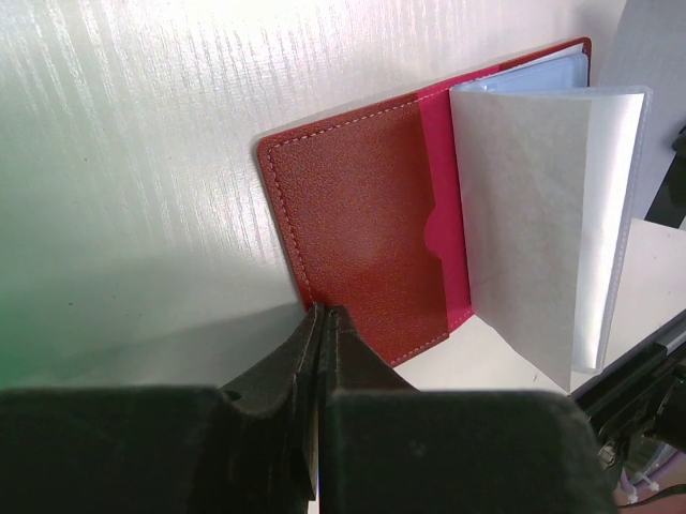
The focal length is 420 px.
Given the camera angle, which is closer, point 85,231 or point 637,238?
point 85,231

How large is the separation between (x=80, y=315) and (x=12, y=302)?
1.5cm

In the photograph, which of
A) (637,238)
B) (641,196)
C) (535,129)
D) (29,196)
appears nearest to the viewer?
(29,196)

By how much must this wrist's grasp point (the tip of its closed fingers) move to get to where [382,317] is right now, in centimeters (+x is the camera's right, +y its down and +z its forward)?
(2.1, 0.3, 1.6)

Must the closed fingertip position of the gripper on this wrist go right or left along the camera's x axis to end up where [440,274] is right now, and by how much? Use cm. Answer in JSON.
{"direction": "right", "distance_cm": 4.5}

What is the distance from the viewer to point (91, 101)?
0.330 feet

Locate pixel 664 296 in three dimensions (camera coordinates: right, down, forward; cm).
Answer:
(24.0, 2.6, 31.2)

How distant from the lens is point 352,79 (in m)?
0.13

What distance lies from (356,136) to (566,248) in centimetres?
7.5

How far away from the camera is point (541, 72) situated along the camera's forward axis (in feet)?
0.56

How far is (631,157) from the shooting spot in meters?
0.11

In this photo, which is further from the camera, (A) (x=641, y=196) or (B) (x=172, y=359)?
(A) (x=641, y=196)

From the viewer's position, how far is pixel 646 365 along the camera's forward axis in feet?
1.09

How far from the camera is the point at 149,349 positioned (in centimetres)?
12.6

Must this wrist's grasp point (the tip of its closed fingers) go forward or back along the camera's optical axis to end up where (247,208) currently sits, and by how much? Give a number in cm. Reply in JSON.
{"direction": "back", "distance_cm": 2.1}

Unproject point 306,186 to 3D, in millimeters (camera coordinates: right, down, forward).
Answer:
(-13, -24, 134)

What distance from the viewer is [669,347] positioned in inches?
13.72

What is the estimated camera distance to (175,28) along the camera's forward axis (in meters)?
0.10

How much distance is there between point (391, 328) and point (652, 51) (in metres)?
0.14

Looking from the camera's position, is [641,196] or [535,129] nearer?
[535,129]

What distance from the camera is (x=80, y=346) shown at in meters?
0.12

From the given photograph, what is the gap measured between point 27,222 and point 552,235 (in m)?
0.14

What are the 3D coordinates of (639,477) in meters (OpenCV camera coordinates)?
(0.284, 0.208, 0.401)

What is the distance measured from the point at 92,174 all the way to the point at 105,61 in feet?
0.09

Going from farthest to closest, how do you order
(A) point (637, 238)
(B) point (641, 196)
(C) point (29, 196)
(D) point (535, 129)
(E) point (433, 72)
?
(A) point (637, 238) > (B) point (641, 196) > (E) point (433, 72) > (D) point (535, 129) > (C) point (29, 196)

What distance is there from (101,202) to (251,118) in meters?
0.05

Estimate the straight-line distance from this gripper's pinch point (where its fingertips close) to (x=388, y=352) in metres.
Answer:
0.04
